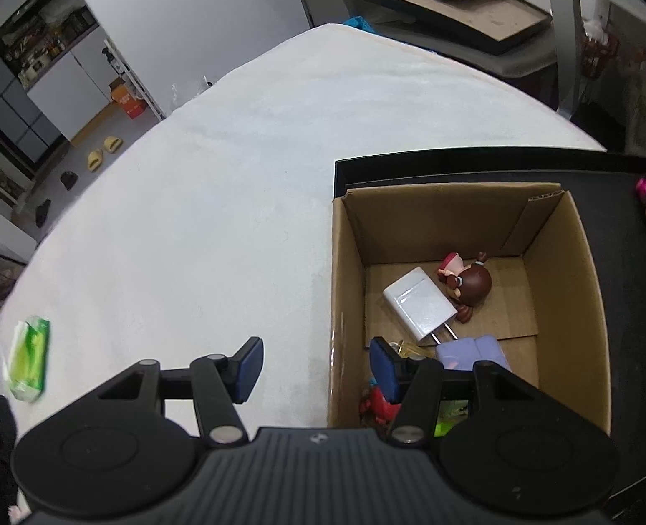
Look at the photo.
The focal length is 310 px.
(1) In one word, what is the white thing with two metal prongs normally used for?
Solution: Charging
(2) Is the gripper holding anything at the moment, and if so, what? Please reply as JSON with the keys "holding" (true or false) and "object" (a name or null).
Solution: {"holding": false, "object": null}
(3) Say the depth of the surface at (540,169). A rough figure will do.
Solution: 25 cm.
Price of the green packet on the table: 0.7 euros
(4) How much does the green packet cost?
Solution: 0.7 euros
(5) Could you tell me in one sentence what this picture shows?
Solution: A black two-fingered gripper is over a white-covered table, beside an open cardboard box with a few small items inside, including a white plug and a small brown figure.
(6) The pale purple block seen at (475,352) is less than 25 cm from camera, true?
Solution: Yes.
